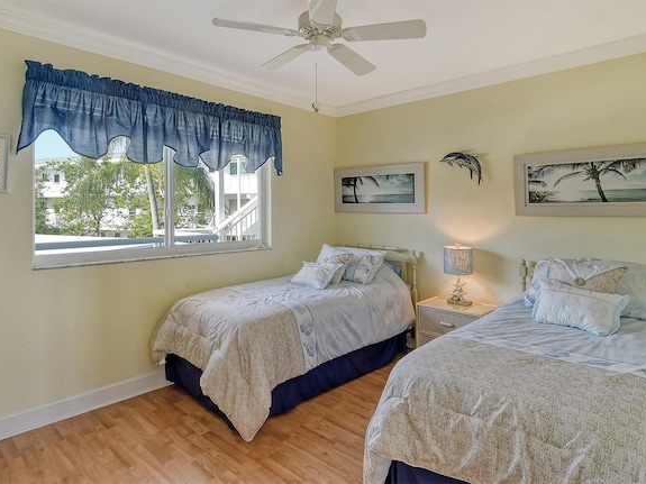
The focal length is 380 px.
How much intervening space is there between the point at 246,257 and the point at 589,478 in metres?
3.00

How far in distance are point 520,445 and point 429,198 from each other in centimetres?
272

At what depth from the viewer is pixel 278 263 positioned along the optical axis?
3982 millimetres

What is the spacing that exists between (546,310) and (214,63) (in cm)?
303

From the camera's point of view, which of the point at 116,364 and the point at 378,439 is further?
the point at 116,364

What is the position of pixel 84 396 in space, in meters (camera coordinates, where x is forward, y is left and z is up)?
(2.67, 1.67, -1.09)

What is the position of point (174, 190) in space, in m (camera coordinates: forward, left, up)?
(3.24, 1.26, 0.44)

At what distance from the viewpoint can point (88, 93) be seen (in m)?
2.59

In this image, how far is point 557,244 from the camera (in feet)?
10.1

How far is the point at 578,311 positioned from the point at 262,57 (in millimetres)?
2794

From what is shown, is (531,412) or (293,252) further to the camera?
(293,252)

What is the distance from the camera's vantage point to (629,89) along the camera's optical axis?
9.08 ft

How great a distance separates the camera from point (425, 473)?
1617mm

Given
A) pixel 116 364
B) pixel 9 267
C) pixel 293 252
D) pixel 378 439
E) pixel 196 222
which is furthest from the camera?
pixel 293 252

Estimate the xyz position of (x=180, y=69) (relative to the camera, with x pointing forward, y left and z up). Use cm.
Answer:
(309, 116, 140)

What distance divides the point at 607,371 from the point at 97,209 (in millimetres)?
3229

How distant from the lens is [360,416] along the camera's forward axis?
2633 mm

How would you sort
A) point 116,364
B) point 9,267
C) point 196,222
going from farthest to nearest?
point 196,222 → point 116,364 → point 9,267

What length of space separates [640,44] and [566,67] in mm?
440

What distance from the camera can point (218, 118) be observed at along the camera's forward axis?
335 cm

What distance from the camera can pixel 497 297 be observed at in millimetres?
3402

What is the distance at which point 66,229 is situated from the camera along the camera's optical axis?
2.71m

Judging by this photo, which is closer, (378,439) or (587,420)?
(587,420)
